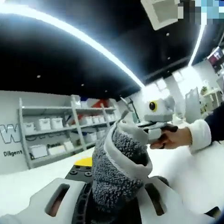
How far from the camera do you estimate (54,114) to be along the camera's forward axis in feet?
8.194

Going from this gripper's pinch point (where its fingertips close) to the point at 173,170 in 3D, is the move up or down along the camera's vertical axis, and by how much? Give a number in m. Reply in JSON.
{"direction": "down", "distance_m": 0.119}

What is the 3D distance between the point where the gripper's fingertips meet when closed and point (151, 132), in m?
0.121

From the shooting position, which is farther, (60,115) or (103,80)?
(103,80)

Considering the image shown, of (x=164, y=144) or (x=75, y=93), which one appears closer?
(x=164, y=144)

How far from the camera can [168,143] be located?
24.6cm

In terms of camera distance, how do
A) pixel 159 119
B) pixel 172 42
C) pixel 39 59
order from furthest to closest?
pixel 172 42 > pixel 39 59 > pixel 159 119

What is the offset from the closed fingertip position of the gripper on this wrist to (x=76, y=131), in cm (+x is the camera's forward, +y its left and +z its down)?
(300.9, 116.1, 60.1)

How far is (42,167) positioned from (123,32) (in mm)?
2875

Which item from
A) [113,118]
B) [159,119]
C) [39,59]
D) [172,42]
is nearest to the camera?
[159,119]

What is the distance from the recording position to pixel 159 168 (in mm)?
264

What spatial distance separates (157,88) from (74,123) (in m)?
5.165

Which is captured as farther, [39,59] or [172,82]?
[172,82]

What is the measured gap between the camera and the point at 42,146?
1696mm

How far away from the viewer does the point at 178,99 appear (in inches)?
197.23

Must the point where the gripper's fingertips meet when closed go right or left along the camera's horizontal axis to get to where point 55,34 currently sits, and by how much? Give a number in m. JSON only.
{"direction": "left", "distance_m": 0.997}

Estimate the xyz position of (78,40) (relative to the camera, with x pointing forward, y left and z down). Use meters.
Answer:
(1.625, 0.689, -1.525)

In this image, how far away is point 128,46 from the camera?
243.4 cm

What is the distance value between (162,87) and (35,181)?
6.611 m

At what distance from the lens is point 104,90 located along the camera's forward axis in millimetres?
4648

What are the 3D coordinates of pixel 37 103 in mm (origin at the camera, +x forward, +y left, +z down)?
(2289, 2157, -255)

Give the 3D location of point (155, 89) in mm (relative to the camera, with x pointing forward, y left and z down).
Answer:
(5723, -2733, -1410)

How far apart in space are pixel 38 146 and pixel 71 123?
1517 millimetres

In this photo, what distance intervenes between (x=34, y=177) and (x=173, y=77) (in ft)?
23.008

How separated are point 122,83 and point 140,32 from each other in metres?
2.736

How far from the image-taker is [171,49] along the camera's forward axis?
2.861m

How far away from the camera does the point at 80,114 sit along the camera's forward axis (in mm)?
3436
